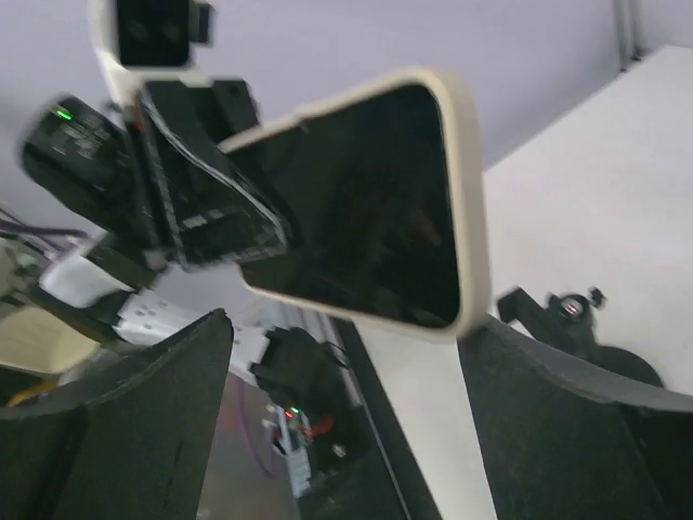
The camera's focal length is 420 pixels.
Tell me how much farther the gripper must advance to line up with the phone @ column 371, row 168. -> ~2.3cm.
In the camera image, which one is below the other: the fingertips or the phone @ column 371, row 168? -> The fingertips.
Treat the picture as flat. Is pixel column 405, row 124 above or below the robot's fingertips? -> Above.
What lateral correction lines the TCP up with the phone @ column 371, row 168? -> Right 0.9cm.
